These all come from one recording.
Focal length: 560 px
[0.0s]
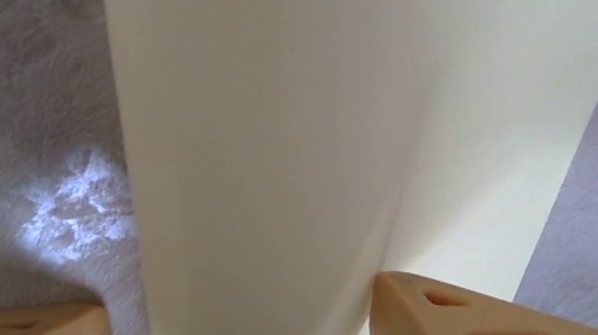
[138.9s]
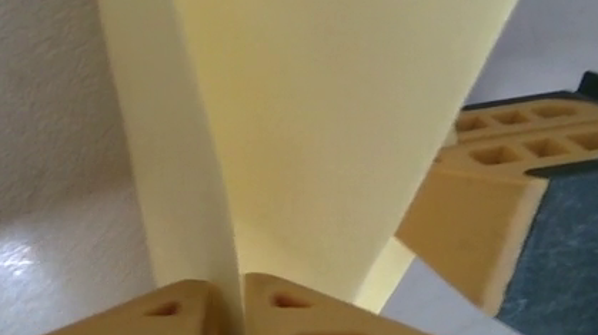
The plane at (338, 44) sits 4.8cm from the gripper's fingertips.
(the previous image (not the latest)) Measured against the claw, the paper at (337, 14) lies right.
